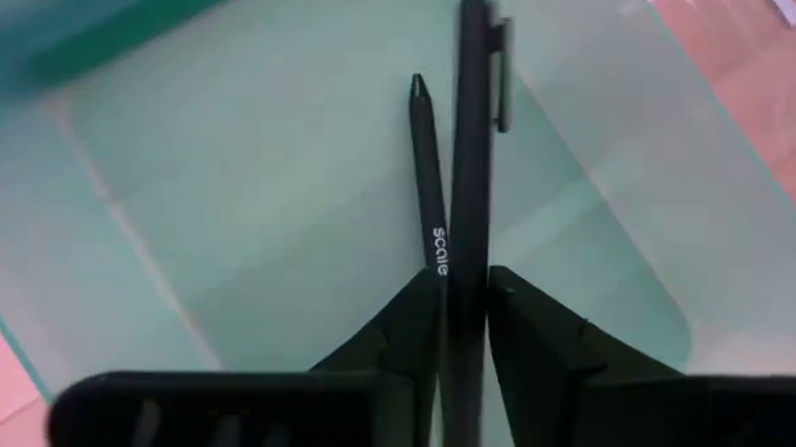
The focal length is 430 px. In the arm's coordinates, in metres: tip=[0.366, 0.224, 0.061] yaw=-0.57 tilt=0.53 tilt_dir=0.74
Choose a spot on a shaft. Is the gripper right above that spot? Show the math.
Shaft: at (466, 256)
Where the gripper would land: (417, 285)
Offset right in the picture ≈ 0.000 m
Offset up in the picture ≈ 0.007 m
Picture right, in the arm's axes = (cos(yaw), sin(yaw)) = (cos(-0.57), sin(-0.57)) = (0.842, -0.540)
Picture up, in the arm's axes = (-sin(yaw), cos(yaw)) = (0.540, 0.842)
Move = offset right × picture right + offset up × picture up = 0.000 × (0.842, -0.540) + 0.007 × (0.540, 0.842) = (0.004, 0.006) m
Target = tip + move = (0.366, 0.224) + (0.004, 0.006) = (0.370, 0.230) m
Length of the move = √(0.004² + 0.006²) = 0.007 m
Lined up (within 0.02 m)? 0.007 < 0.02, so yes
